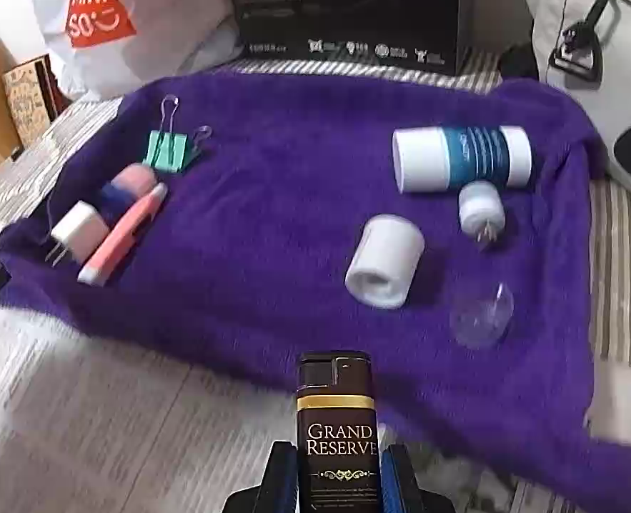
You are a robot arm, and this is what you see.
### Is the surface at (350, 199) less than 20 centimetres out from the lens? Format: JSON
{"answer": false}

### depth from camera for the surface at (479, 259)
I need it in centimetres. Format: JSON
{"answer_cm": 21.3}

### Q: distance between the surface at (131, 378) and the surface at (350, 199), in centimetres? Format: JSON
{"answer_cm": 15.7}

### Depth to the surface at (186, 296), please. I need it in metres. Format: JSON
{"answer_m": 0.228}

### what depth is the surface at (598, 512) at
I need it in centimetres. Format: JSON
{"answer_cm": 12.4}

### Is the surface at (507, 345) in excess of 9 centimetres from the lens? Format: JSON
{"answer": true}

